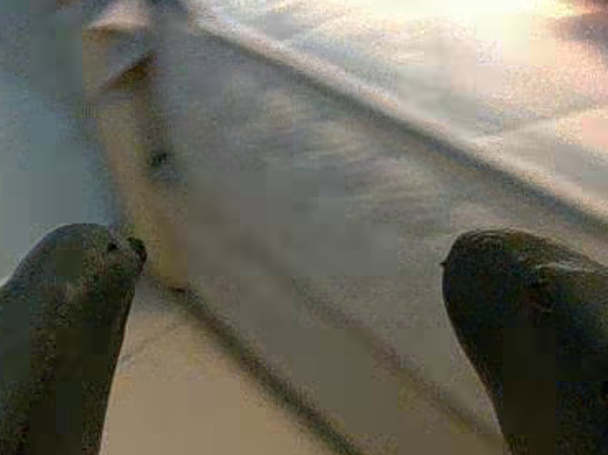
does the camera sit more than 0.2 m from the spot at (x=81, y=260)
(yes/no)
No
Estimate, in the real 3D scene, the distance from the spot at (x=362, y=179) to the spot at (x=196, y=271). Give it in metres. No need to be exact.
0.47 m
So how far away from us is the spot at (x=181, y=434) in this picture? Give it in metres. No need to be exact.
0.87 m
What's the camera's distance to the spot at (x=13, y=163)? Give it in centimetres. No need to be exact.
90 cm
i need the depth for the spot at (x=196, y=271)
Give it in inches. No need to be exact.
37 in
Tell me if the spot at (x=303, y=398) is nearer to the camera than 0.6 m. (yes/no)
No
